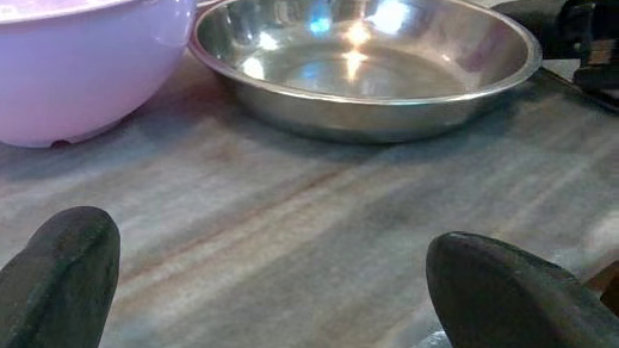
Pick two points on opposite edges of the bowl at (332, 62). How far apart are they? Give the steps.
Real span ≈ 13.7 cm
Edges: (199, 59), (536, 68)
Apparent span = √((536 − 199)² + (68 − 59)²) = 337 px
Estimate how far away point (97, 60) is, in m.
0.163
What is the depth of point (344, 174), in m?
0.184
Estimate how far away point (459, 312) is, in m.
0.090
